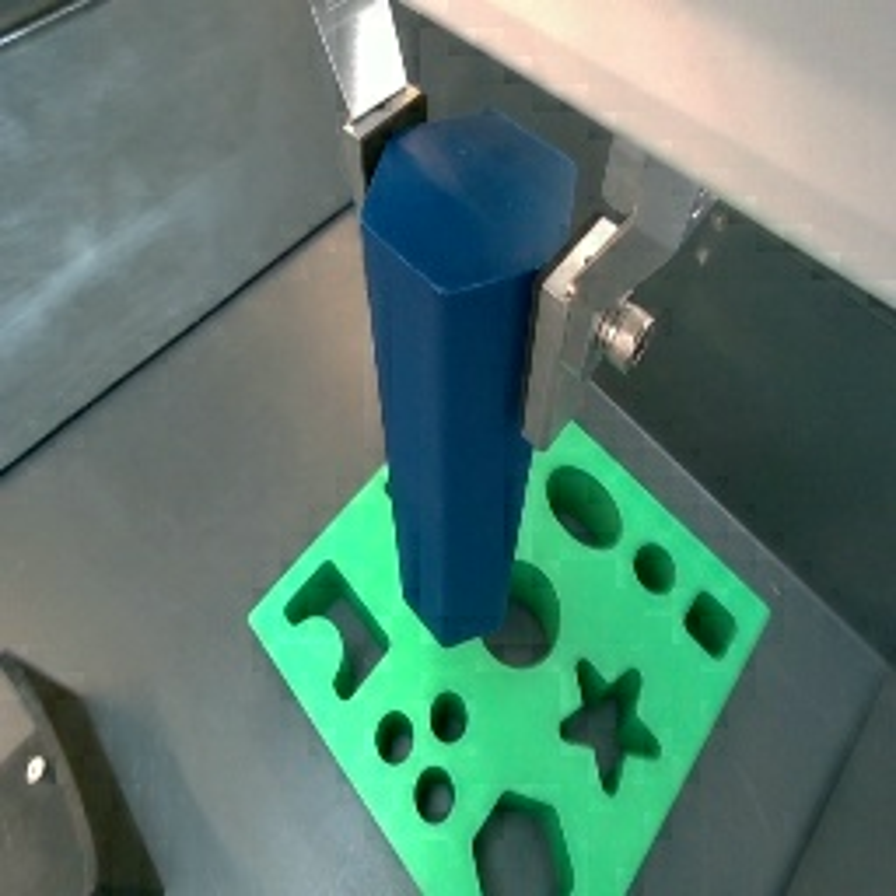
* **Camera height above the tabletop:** 36.9 cm
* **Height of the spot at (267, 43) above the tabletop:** 8.2 cm
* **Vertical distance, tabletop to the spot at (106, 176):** 4.1 cm
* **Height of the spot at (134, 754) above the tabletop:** 0.0 cm
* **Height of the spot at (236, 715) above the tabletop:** 0.0 cm
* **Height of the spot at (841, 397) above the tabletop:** 11.2 cm
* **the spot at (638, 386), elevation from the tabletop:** 2.3 cm
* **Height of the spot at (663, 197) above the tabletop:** 30.7 cm
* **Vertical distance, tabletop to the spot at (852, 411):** 10.9 cm
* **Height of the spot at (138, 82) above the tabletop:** 7.7 cm
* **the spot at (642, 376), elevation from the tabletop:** 3.2 cm
